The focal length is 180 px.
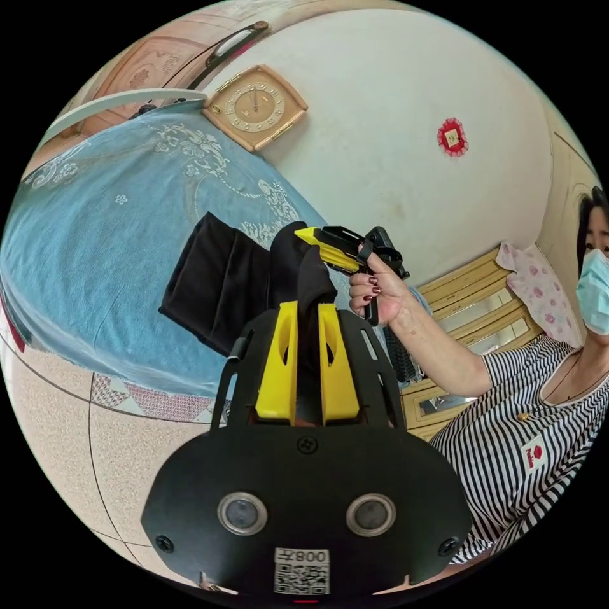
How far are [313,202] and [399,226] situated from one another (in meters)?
0.592

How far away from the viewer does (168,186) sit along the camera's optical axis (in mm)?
218

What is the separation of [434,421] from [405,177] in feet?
5.789

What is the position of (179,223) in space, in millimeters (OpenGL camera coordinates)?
(-193, 127, -222)

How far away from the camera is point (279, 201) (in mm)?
563

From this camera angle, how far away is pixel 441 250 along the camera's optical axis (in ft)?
3.879

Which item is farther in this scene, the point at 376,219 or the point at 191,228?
the point at 376,219

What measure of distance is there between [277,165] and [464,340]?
186.0 centimetres

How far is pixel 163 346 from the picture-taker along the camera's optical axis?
0.517ft

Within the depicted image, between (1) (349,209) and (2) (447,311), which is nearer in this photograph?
(1) (349,209)

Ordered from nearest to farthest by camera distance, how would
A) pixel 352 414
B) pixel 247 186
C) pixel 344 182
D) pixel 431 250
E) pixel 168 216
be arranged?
pixel 352 414 < pixel 168 216 < pixel 247 186 < pixel 344 182 < pixel 431 250

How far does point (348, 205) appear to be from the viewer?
90.0 cm

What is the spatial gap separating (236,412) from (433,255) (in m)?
1.670

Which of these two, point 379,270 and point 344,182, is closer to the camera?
point 379,270

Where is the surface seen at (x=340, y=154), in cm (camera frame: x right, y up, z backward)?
(16.1, 69.6, -65.9)

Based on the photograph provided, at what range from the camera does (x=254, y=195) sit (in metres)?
0.450

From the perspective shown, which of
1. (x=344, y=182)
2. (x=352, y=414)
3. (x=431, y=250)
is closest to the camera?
(x=352, y=414)

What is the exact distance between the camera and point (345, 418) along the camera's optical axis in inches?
2.37

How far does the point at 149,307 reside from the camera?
154mm

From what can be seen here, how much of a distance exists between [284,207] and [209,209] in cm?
34.9

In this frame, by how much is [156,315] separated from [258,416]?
0.178 meters

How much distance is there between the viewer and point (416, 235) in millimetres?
1071

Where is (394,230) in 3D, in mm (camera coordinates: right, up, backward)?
(595, 494, -1048)
